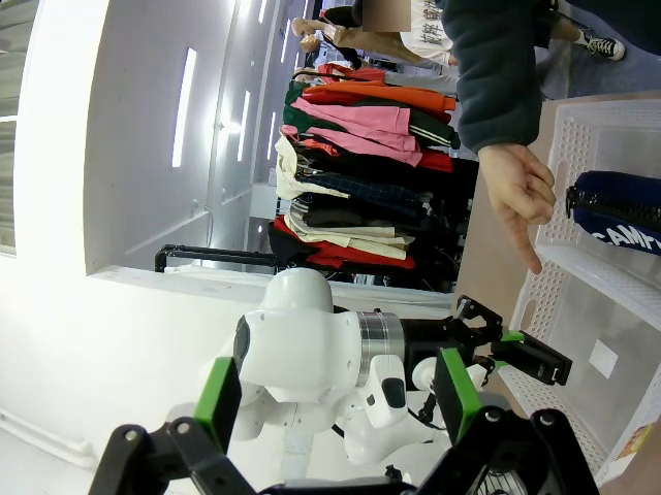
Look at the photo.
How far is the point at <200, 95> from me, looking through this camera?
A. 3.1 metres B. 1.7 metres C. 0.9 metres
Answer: A. 3.1 metres
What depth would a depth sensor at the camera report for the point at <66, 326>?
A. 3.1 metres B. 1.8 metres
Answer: B. 1.8 metres
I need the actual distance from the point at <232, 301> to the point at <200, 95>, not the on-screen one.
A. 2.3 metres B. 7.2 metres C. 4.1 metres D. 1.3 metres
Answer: A. 2.3 metres
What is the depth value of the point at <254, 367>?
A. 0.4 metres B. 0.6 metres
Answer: A. 0.4 metres
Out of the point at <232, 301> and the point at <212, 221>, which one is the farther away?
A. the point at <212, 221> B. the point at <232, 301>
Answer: A. the point at <212, 221>
